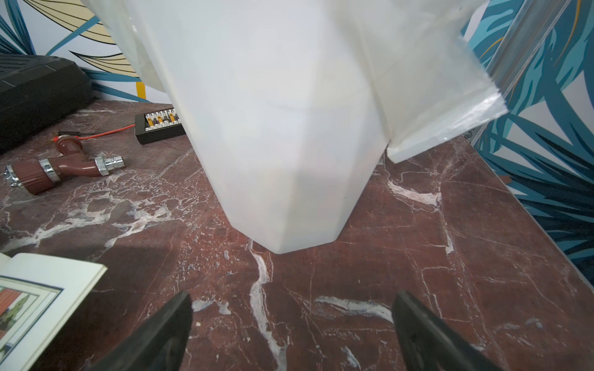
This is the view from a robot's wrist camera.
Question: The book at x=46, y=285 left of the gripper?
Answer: yes

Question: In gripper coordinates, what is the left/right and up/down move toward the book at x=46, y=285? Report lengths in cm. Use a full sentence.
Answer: The alignment correction needed for the book at x=46, y=285 in the end effector's frame is 16.2 centimeters left and 3.0 centimeters down.

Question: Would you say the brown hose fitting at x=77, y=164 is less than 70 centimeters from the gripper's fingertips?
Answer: yes

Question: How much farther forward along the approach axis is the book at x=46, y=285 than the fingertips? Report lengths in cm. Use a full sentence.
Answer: The remaining forward travel before the fingers are even with the book at x=46, y=285 is 3.0 centimeters.

